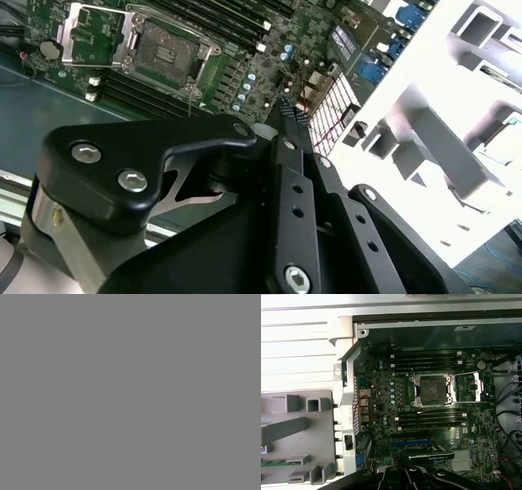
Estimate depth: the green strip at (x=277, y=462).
I'd say 35.5 centimeters.

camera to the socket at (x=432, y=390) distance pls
It's 36.2 centimeters away.

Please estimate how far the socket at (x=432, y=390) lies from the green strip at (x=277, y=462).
My estimate is 37.9 centimeters.

